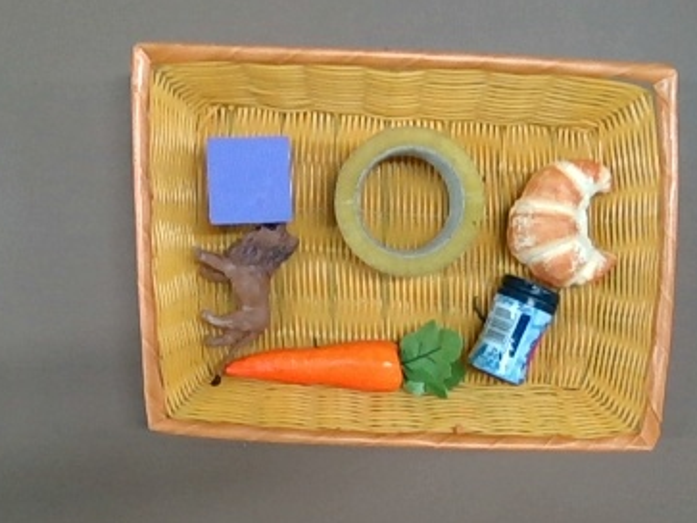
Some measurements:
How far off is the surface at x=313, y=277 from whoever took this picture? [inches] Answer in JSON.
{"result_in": 23.9}
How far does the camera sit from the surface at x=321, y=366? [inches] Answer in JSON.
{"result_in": 23.1}
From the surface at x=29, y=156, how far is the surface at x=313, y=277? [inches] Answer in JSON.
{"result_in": 9.7}
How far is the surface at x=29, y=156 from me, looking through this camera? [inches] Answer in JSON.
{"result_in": 23.6}
